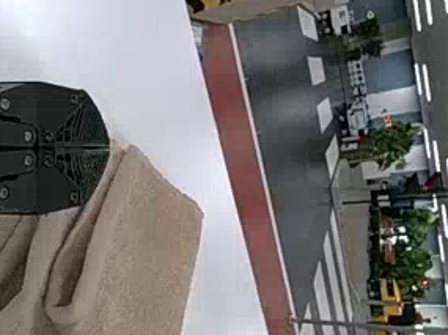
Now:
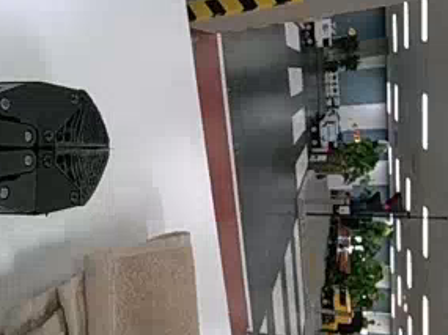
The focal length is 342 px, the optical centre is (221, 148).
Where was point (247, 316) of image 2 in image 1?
[289, 305]
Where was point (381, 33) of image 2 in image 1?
[402, 14]
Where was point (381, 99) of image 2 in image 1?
[410, 82]
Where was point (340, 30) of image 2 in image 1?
[358, 15]
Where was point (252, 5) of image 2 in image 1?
out of view
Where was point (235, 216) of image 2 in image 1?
[265, 204]
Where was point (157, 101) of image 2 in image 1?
[143, 10]
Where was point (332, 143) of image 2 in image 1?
[362, 131]
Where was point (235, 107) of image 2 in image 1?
[254, 101]
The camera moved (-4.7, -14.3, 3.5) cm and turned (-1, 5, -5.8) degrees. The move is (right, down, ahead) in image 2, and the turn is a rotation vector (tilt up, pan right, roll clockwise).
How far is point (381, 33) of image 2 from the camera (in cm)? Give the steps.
Match in image 1: (402, 14)
Lens distortion: small
Without the rotation = (402, 14) rotated by (1, -5, 5.8) degrees = (379, 30)
Shift in y = 30 - 33 = -3 px, too small to triangulate
Estimated depth: about 1213.6 cm
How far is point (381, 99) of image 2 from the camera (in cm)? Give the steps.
Match in image 1: (410, 82)
Lens distortion: small
Without the rotation = (410, 82) rotated by (1, -5, 5.8) degrees = (379, 96)
Shift in y = 96 - 99 = -3 px, too small to triangulate
Estimated depth: about 1238.1 cm
